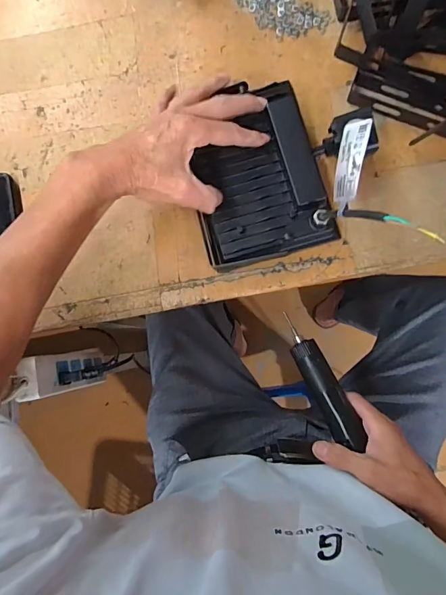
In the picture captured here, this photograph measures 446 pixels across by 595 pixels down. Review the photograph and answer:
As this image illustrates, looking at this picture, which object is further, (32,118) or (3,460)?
(32,118)

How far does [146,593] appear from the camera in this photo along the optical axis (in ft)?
0.702

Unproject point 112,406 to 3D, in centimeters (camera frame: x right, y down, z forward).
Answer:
(-36.2, 35.5, 124.5)

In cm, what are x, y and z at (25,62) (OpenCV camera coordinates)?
(-23.4, -27.7, 44.9)

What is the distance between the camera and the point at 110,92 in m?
0.439

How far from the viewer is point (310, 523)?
32.3cm

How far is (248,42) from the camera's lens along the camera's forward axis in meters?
0.427

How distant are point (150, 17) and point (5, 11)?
17.5cm

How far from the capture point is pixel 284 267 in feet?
1.297

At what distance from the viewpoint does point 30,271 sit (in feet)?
0.978

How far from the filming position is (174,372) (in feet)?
2.007

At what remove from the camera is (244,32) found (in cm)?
42.8

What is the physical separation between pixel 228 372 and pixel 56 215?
0.400 m

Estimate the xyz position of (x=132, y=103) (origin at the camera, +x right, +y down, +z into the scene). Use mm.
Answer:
(-103, -222, 434)

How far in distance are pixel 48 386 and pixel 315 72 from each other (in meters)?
0.513

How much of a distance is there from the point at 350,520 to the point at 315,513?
0.103ft

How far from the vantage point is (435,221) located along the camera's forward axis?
1.241ft

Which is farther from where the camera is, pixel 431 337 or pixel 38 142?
pixel 431 337

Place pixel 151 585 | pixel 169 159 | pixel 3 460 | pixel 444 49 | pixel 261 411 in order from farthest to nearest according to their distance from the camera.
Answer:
pixel 261 411 > pixel 444 49 > pixel 169 159 > pixel 3 460 > pixel 151 585

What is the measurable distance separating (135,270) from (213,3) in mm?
320

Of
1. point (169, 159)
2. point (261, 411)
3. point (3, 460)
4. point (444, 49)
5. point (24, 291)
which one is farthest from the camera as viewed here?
point (261, 411)

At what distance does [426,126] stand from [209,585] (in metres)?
0.434

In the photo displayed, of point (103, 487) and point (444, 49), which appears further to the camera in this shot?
point (103, 487)
